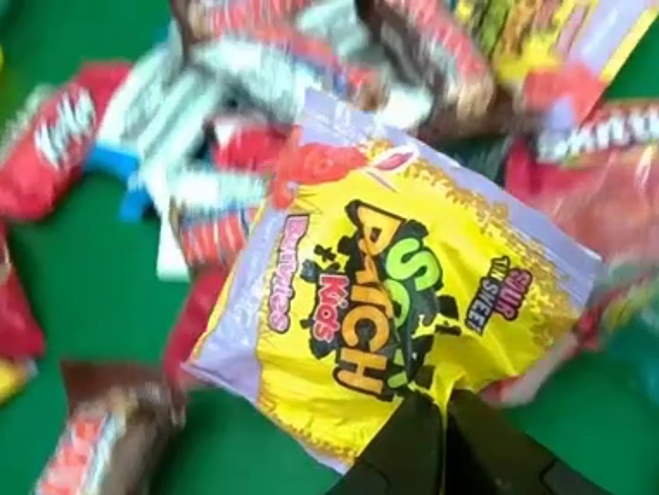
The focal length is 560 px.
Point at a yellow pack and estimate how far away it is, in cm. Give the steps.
Position in the image: (407, 286)
Edge pixels: (309, 445), (463, 168)
Apparent span = √((463 − 309)² + (445 − 168)²) = 317 px
Actual span ≈ 6.3 cm
Distance from the camera = focal length × actual span / apparent span = 560 × 6.3 / 317 = 11.1 cm
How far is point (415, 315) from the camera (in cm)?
10.5
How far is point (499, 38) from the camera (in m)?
0.215
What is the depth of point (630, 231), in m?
0.168
